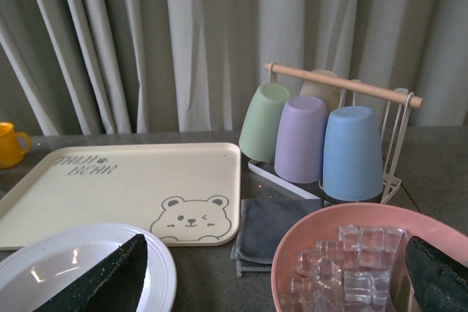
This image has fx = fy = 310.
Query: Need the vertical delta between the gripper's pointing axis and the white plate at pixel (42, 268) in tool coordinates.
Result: 7.9 inches down
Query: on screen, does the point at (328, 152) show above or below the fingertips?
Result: above
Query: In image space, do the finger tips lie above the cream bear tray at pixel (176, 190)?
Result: no
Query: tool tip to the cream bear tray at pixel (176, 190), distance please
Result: about 16.9 inches
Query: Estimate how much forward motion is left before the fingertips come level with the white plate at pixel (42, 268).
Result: about 7.0 inches
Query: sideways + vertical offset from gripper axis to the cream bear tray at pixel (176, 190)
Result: 5.1 inches left, 8.2 inches down
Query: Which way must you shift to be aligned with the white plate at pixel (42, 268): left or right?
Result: left
